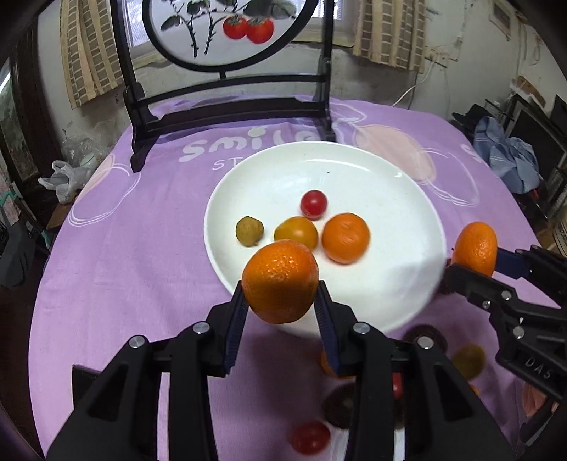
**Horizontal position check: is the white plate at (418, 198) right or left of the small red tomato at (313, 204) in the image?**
Right

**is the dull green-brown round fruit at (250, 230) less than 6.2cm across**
Yes

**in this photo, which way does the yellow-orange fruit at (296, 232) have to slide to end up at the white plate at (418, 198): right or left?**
Right

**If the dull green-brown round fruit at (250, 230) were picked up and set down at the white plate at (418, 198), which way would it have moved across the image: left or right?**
Right

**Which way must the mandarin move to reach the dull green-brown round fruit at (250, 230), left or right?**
Left

